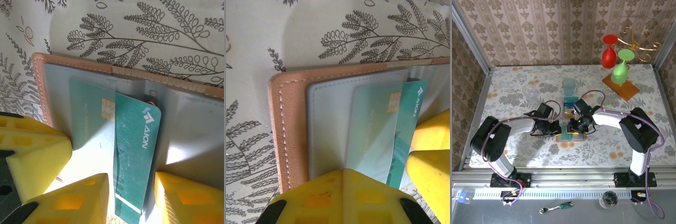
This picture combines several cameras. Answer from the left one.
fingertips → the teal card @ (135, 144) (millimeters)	20
